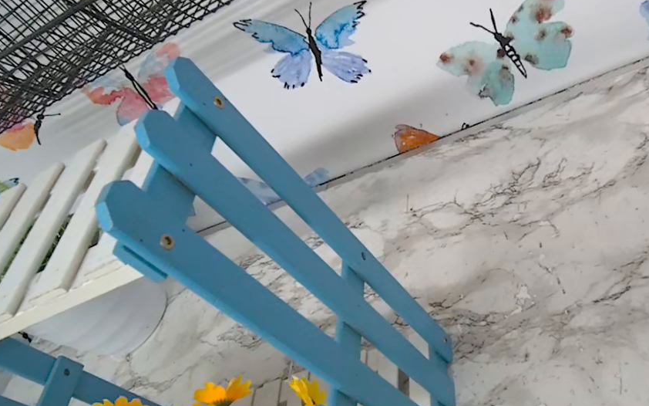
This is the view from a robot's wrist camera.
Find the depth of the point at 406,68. About 57.2 centimeters from the camera.
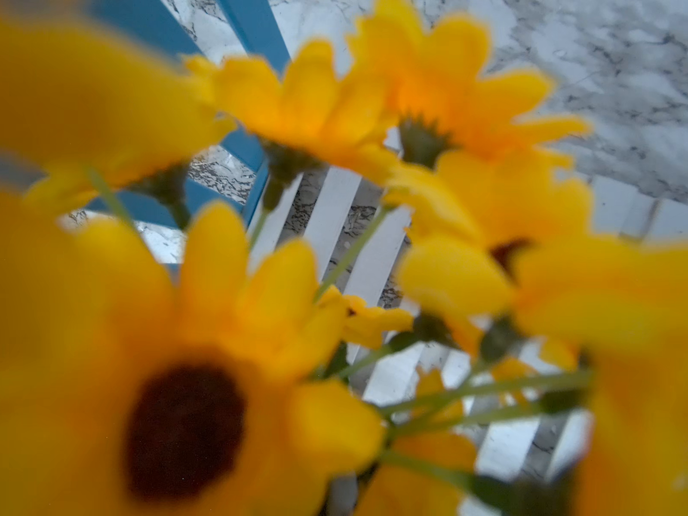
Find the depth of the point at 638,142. About 16.7 centimeters from the camera.
